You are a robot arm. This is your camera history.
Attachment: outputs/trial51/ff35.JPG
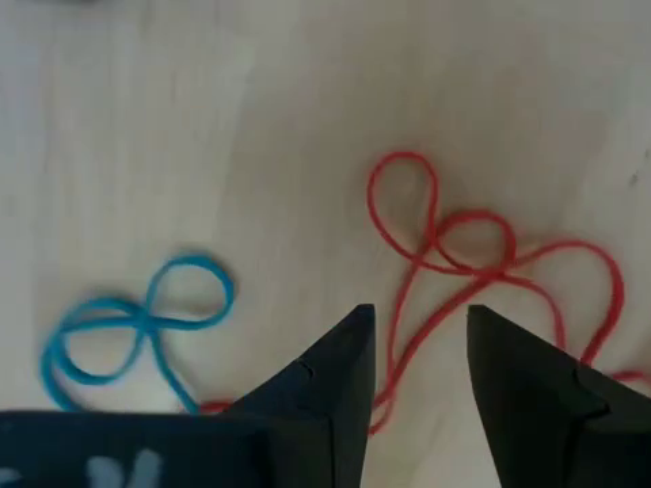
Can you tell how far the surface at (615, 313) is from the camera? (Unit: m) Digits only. 0.129
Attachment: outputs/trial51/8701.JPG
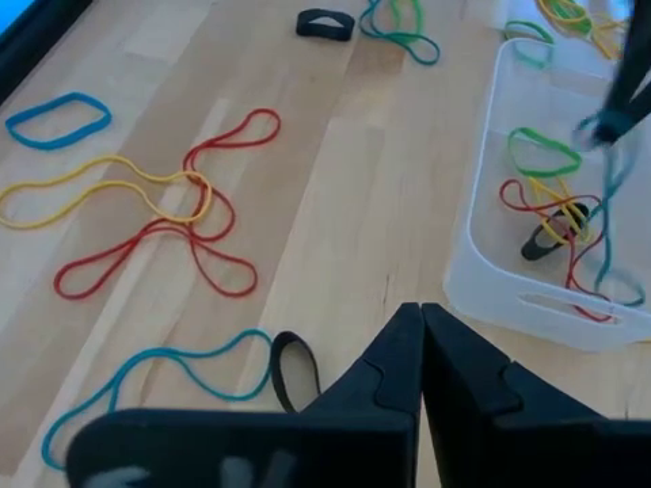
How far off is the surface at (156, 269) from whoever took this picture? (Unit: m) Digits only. 0.296
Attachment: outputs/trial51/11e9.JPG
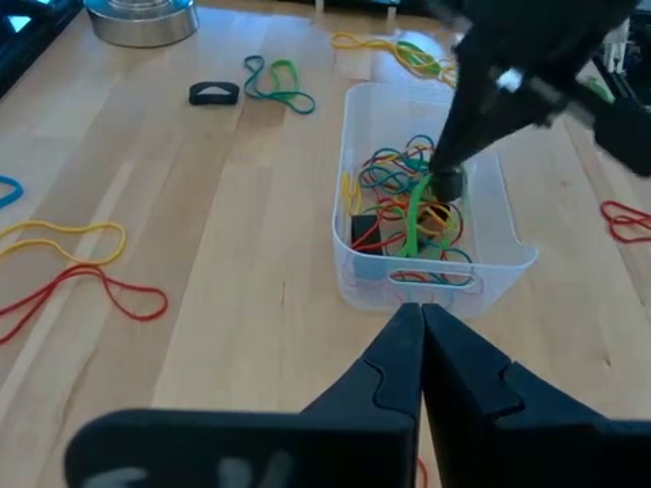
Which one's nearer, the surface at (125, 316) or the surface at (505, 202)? surface at (125, 316)
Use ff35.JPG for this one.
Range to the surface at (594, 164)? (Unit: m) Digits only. 0.112
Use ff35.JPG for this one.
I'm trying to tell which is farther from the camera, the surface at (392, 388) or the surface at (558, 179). surface at (392, 388)
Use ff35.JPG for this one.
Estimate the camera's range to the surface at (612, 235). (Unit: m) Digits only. 0.120
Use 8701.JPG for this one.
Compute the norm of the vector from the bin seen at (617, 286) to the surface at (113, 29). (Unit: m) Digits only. 0.469
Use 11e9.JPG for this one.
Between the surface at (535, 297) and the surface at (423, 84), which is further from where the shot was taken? surface at (423, 84)
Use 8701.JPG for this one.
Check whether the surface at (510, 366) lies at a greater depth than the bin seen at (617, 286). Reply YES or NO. NO.
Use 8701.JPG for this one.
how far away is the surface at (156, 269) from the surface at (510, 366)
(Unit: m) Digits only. 0.266
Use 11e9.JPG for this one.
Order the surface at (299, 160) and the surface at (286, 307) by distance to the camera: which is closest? surface at (286, 307)
